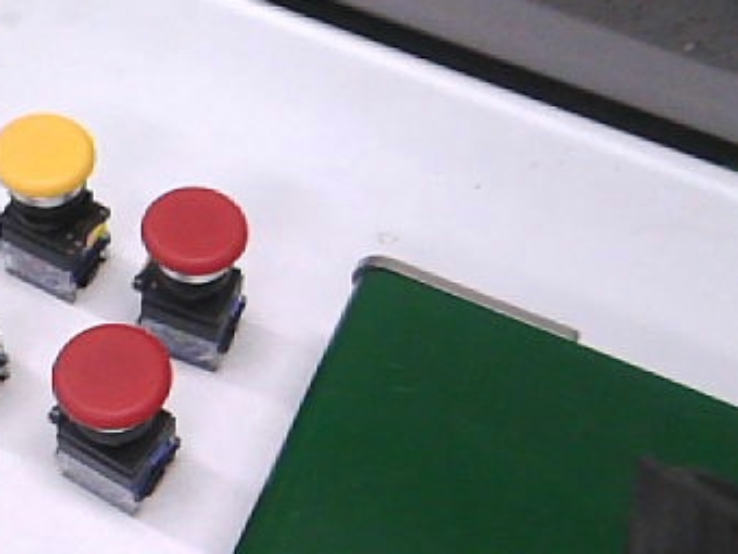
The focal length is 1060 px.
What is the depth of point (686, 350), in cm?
45.6
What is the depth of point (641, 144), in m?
0.522
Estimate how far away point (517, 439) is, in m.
0.348
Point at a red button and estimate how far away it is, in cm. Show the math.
Location: (111, 376)
Edge pixels: (53, 378), (170, 378)
Apparent size = 170 - 53 = 117 px
True size ≈ 3.7 cm
Distance = focal length · true size / apparent size = 1060 · 3.7 / 117 = 33.5 cm
